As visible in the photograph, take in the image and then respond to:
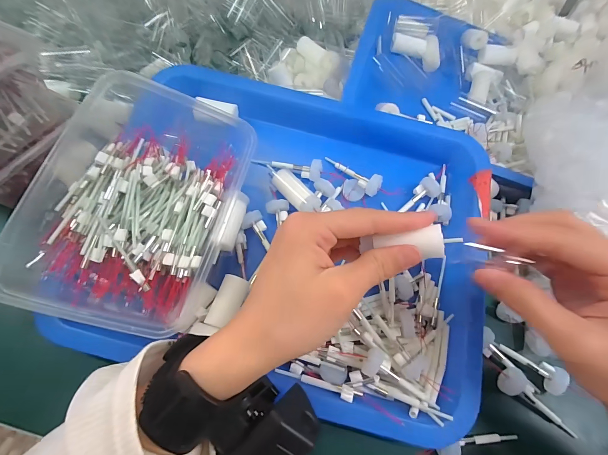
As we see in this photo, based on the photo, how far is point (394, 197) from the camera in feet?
0.936

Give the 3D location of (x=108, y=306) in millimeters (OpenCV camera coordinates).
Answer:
(-129, 52, 200)

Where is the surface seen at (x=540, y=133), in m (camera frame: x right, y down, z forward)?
(0.246, -0.098, 0.303)

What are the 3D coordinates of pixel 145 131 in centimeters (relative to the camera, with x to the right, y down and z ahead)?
(-13.2, -8.0, 25.3)

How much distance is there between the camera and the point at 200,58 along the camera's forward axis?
15.35 inches

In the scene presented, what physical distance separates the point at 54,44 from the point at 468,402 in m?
0.553

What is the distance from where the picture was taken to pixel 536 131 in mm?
308

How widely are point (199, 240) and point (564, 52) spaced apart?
0.474 m

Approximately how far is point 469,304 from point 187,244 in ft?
0.712

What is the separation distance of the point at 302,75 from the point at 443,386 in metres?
0.331

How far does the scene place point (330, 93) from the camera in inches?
12.95

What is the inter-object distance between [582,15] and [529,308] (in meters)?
0.590

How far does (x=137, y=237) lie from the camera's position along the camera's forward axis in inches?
8.30

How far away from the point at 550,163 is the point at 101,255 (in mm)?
384

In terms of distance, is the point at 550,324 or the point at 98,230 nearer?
the point at 550,324

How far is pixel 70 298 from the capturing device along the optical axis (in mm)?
190

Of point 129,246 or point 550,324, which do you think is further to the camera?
point 129,246

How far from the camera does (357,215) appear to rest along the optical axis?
0.556ft

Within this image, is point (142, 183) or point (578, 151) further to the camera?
point (578, 151)

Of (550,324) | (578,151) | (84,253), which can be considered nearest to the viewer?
(550,324)

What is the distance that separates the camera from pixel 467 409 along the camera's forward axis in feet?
0.653

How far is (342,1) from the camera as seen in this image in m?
0.412

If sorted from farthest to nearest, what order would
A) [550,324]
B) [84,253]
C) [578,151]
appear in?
[578,151] → [84,253] → [550,324]
